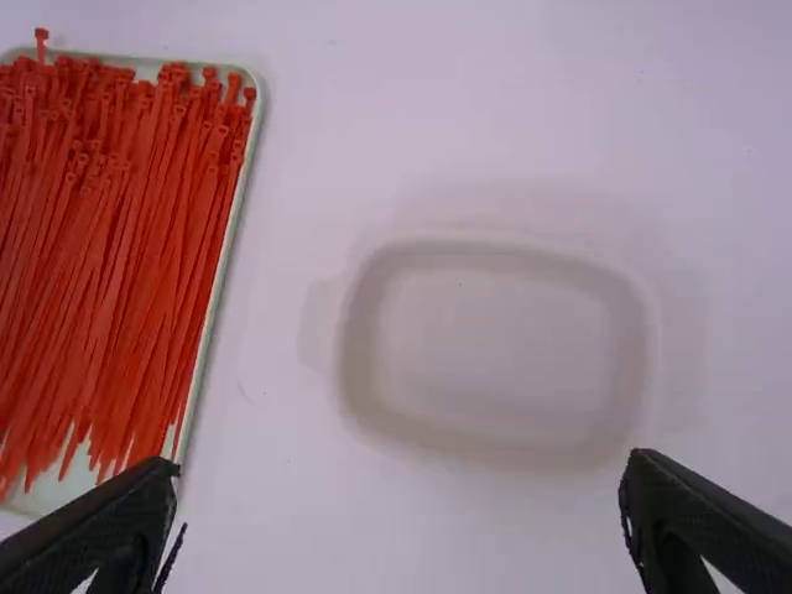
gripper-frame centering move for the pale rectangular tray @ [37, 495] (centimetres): 28.3 left, 22.7 down
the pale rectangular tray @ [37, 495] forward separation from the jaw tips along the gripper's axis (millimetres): 200
